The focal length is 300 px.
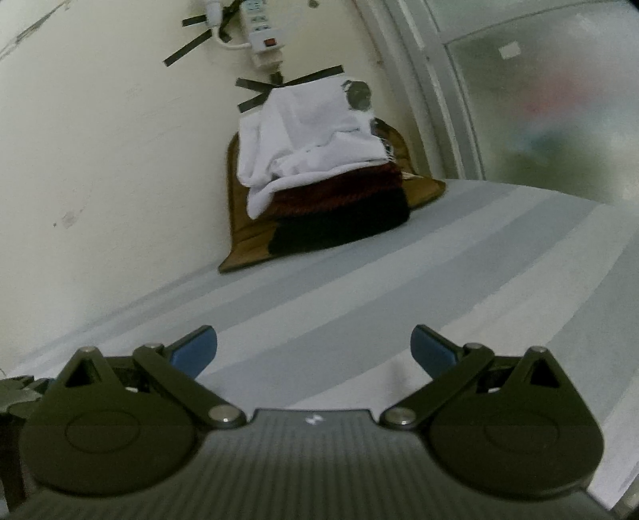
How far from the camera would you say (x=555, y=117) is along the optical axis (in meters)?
0.281

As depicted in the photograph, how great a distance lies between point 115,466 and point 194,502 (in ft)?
0.063

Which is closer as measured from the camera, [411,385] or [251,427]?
[251,427]

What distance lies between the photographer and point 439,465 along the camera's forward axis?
0.043 metres

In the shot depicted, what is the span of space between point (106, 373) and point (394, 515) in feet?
0.259

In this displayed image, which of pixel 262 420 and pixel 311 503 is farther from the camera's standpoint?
pixel 262 420

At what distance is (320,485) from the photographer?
0.130 feet

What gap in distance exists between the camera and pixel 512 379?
2.54 inches

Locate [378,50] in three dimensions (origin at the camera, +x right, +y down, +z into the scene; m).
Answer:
(0.102, -0.392, 0.423)

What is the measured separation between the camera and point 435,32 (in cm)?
37.0

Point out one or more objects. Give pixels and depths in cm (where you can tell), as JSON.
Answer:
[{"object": "power strip", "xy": [263, 28]}, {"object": "rumpled white garment", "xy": [307, 144], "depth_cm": 26.1}, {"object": "frosted window", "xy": [550, 100]}, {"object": "dark red knit", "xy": [340, 192]}, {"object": "grey-striped sheet", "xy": [399, 288]}, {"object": "brown padded mat", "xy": [243, 244]}]

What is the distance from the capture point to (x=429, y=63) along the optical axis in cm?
41.1

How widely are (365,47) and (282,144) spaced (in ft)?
1.094

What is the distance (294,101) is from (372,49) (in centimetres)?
27.0

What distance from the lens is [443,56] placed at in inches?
15.25

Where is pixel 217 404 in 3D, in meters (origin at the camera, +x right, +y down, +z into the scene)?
(-0.025, 0.033, 0.062)

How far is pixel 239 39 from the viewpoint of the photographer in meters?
0.344

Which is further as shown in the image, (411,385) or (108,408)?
(411,385)
